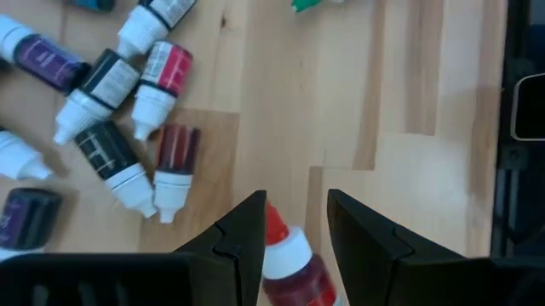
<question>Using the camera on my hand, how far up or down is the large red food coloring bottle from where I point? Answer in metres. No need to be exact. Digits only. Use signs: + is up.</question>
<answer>-0.05</answer>
